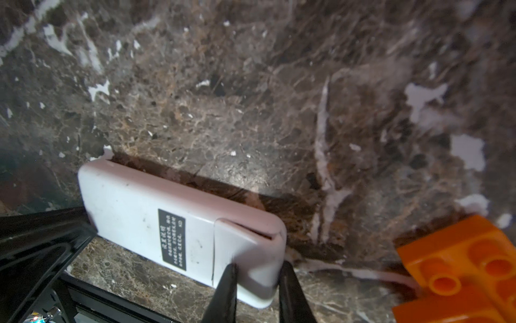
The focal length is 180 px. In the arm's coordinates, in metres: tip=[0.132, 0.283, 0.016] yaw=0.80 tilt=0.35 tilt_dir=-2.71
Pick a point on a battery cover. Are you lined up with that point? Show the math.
Battery cover: at (245, 249)
Spot straight below the gripper: (253, 271)
Gap right in the image ≈ -0.003 m
Gap up in the image ≈ 0.017 m
Image right, in the arm's axes = (cos(yaw), sin(yaw)) = (cos(0.80), sin(0.80)) = (0.697, 0.717)
Image up, in the arm's axes = (-sin(yaw), cos(yaw)) = (-0.717, 0.697)
Move = gap right · image right + gap up · image up = -0.003 · (0.697, 0.717) + 0.017 · (-0.717, 0.697) = (-0.014, 0.010) m
New position = tip + move = (0.132, 0.283) + (-0.014, 0.010) = (0.118, 0.293) m
Length of the move = √((-0.014)² + 0.010²) = 0.017 m
Lined up (within 0.02 m)? 0.017 < 0.02, so yes
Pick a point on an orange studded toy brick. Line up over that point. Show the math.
Orange studded toy brick: at (460, 268)
Spot straight below the gripper: (253, 271)
Gap right in the image ≈ 0.080 m
Gap up in the image ≈ 0.024 m
Image right, in the arm's axes = (cos(yaw), sin(yaw)) = (cos(0.80), sin(0.80)) = (0.697, 0.717)
Image up, in the arm's axes = (-sin(yaw), cos(yaw)) = (-0.717, 0.697)
Move = gap right · image right + gap up · image up = 0.080 · (0.697, 0.717) + 0.024 · (-0.717, 0.697) = (0.039, 0.074) m
New position = tip + move = (0.132, 0.283) + (0.039, 0.074) = (0.171, 0.357) m
Length of the move = √(0.039² + 0.074²) = 0.084 m
Lined up before the move (within 0.02 m)? 0.084 ≥ 0.02, so no
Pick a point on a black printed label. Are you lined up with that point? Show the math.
Black printed label: at (171, 239)
Spot straight below the gripper: (253, 271)
Gap right in the image ≈ -0.046 m
Gap up in the image ≈ 0.011 m
Image right, in the arm's axes = (cos(yaw), sin(yaw)) = (cos(0.80), sin(0.80)) = (0.697, 0.717)
Image up, in the arm's axes = (-sin(yaw), cos(yaw)) = (-0.717, 0.697)
Move = gap right · image right + gap up · image up = -0.046 · (0.697, 0.717) + 0.011 · (-0.717, 0.697) = (-0.040, -0.025) m
New position = tip + move = (0.132, 0.283) + (-0.040, -0.025) = (0.092, 0.258) m
Length of the move = √((-0.040)² + (-0.025)²) = 0.047 m
Lined up (within 0.02 m)? 0.047 ≥ 0.02, so no
